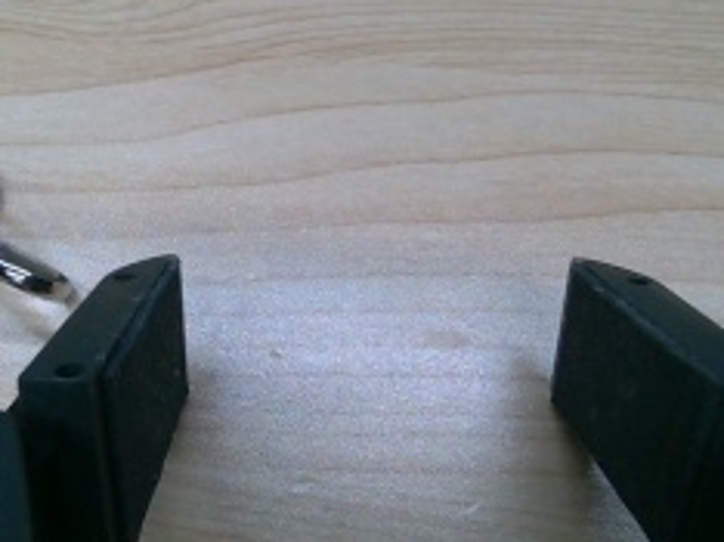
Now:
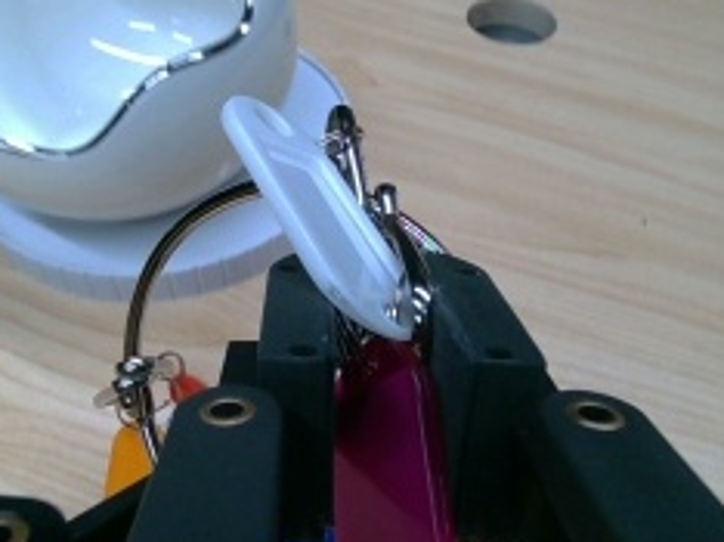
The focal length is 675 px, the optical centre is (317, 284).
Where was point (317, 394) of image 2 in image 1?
on the gripper
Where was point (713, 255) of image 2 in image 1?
out of view
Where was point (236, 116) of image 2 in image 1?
out of view
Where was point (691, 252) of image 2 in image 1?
out of view
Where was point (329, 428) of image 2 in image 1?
on the gripper
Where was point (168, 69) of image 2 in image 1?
out of view
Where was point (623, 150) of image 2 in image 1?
out of view
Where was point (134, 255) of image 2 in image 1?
out of view
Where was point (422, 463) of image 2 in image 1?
moved
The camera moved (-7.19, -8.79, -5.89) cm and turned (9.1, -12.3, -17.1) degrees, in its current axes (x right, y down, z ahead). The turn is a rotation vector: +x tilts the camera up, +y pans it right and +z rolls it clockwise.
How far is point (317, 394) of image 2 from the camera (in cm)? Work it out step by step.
Same point in image 1: it moves with the camera, so can't triangulate
Depth by eye ≈ 7.8 cm
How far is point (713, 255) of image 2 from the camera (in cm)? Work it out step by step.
Same point in image 1: out of view, so can't triangulate
Depth by eye ≈ 26.5 cm
